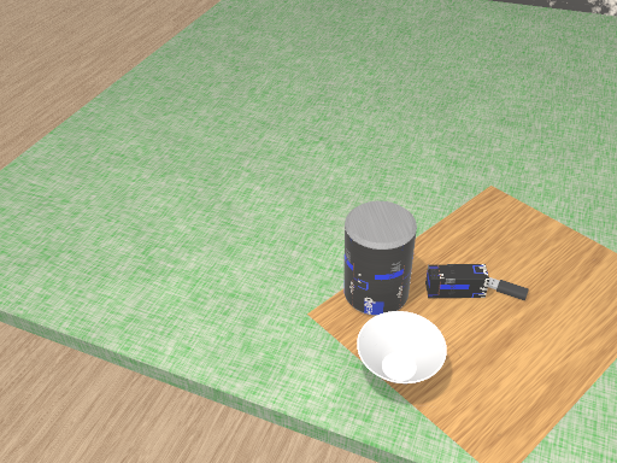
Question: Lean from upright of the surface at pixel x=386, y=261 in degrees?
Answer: 0

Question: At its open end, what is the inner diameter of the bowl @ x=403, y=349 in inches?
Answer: 3

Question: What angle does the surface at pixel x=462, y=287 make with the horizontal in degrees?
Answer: 90

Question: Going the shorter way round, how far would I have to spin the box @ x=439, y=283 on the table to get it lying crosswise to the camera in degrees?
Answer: 1

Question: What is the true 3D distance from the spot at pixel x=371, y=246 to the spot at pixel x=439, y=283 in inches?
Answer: 5

